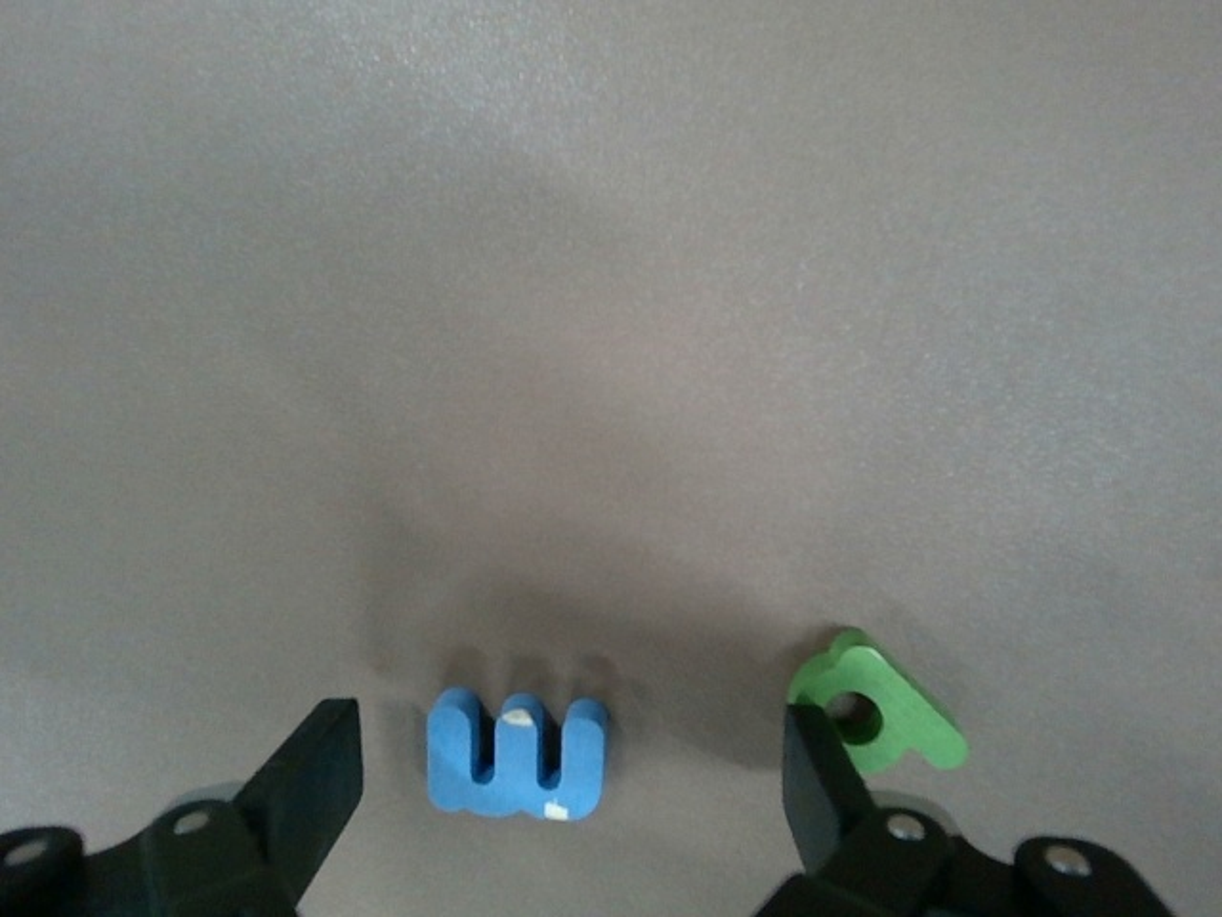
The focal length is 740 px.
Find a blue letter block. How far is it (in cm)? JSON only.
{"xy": [516, 751], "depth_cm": 14.8}
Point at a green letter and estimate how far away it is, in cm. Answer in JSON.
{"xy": [877, 702], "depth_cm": 14.1}
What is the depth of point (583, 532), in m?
0.147
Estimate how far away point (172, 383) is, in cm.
14.7
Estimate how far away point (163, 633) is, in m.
0.158
